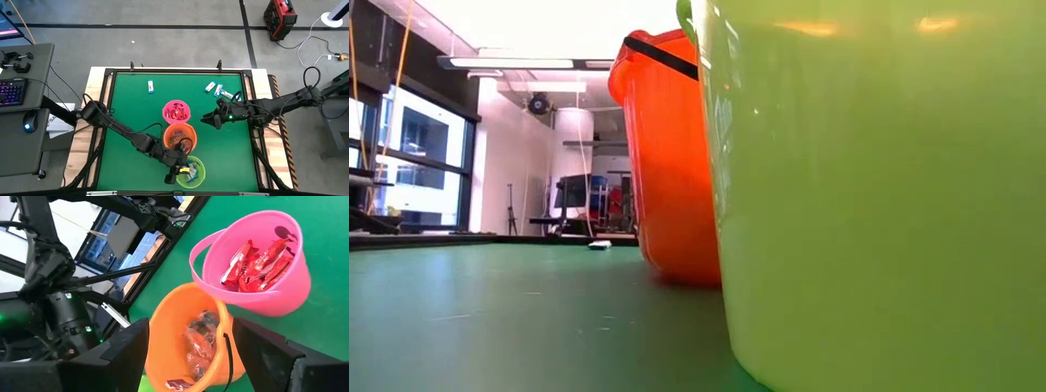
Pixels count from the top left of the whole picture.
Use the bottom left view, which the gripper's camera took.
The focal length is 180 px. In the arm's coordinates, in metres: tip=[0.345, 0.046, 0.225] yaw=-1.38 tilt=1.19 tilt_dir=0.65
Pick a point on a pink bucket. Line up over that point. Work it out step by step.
Pink bucket: pixel (283, 299)
Where the gripper would land: (312, 376)
Gap right in the picture: about 0.018 m (measured parallel to the ground, though from here the point appears left of the landing spot)
Gap up in the picture: about 0.079 m
Picture right, in the arm's axes = (cos(yaw), sin(yaw)) = (cos(-1.38), sin(-1.38)) = (0.190, -0.982)
Picture up, in the arm's axes = (-sin(yaw), cos(yaw)) = (0.982, 0.190)
Move = gap right * picture right + gap up * picture up = 0.018 * (0.190, -0.982) + 0.079 * (0.982, 0.190) = (0.081, -0.003) m
Goal = tip + move = (0.345, 0.046) + (0.081, -0.003) = (0.426, 0.043) m
Length of the move = sqrt(0.081^2 + (-0.003)^2) = 0.081 m
Lined up already (within 0.02 m)? 0.081 >= 0.02, so no
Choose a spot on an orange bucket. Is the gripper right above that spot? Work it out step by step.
Orange bucket: pixel (164, 321)
Where the gripper would land: (312, 376)
Gap right in the picture: about -0.160 m
Gap up in the picture: about 0.097 m
Picture right, in the arm's axes = (cos(yaw), sin(yaw)) = (cos(-1.38), sin(-1.38)) = (0.190, -0.982)
Picture up, in the arm's axes = (-sin(yaw), cos(yaw)) = (0.982, 0.190)
Move = gap right * picture right + gap up * picture up = -0.160 * (0.190, -0.982) + 0.097 * (0.982, 0.190) = (0.065, 0.176) m
Goal = tip + move = (0.345, 0.046) + (0.065, 0.176) = (0.410, 0.222) m
Length of the move = sqrt(0.065^2 + 0.176^2) = 0.188 m
Lined up (within 0.02 m)? 0.188 >= 0.02, so no
